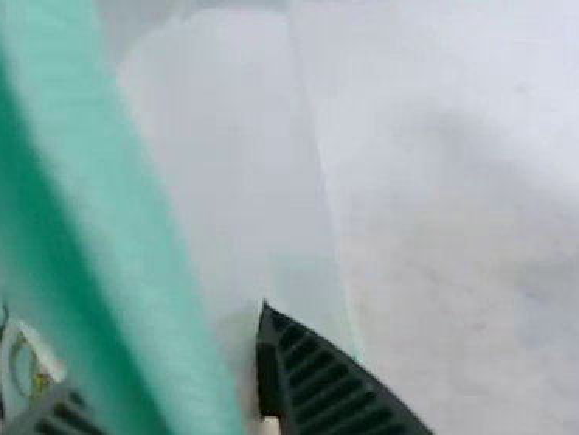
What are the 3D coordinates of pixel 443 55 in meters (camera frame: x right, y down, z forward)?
(0.089, -0.094, 0.411)

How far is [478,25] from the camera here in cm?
43.7

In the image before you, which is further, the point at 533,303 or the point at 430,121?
the point at 430,121

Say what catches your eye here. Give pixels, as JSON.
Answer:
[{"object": "teal zip band", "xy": [25, 204]}]

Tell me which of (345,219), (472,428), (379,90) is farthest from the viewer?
(379,90)

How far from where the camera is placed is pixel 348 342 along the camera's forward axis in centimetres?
26.5

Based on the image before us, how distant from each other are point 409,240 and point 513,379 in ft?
0.23

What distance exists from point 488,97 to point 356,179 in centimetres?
10.7

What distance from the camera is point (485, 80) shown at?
39.7 cm

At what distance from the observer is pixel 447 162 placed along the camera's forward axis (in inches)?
13.50

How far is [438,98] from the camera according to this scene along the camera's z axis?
0.38 metres

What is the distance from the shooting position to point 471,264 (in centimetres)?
29.9

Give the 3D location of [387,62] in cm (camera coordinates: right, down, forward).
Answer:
(5.5, -8.8, 39.9)

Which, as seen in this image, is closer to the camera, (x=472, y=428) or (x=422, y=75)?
(x=472, y=428)

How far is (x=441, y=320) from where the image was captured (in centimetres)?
27.6

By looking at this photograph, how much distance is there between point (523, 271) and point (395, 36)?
18.0 cm

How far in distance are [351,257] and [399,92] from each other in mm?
124

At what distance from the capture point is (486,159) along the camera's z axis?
348 mm
